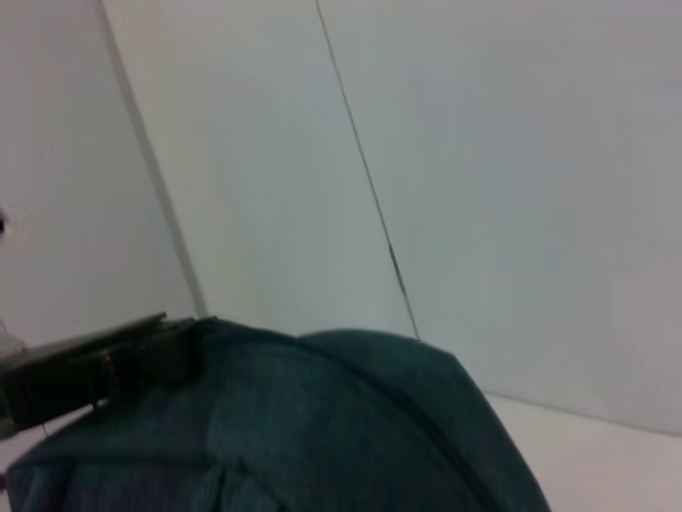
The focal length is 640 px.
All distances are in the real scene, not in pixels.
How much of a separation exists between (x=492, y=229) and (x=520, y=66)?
13.5 centimetres

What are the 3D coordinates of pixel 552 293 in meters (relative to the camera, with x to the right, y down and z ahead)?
(0.158, 0.027, 0.500)

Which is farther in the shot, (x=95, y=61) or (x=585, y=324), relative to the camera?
(x=95, y=61)

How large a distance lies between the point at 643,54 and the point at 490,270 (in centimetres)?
21.7

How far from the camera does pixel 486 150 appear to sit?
1.667 feet

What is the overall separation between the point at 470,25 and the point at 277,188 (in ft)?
1.35

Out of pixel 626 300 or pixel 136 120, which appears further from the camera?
pixel 136 120

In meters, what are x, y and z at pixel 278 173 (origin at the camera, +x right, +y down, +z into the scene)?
(-0.088, -0.108, 0.820)

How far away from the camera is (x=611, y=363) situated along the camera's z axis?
472 millimetres

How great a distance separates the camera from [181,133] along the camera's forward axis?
3.535 feet

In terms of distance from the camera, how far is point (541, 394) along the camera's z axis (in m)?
0.54

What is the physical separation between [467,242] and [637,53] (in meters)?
0.22

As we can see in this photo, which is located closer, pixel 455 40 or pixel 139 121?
pixel 455 40

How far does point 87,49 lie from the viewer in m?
1.24

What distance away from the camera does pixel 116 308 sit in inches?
51.28

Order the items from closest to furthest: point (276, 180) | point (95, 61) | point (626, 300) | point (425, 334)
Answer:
point (626, 300)
point (425, 334)
point (276, 180)
point (95, 61)

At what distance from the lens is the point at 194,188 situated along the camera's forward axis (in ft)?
3.69

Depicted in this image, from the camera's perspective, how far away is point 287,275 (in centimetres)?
90.5

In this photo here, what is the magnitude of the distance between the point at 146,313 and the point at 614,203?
3.551 feet

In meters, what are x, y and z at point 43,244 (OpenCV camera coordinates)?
(-0.580, -0.026, 1.240)

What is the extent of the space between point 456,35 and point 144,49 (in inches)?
29.75

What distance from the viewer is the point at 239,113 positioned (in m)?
0.85

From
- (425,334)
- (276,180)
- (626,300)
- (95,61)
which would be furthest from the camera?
(95,61)
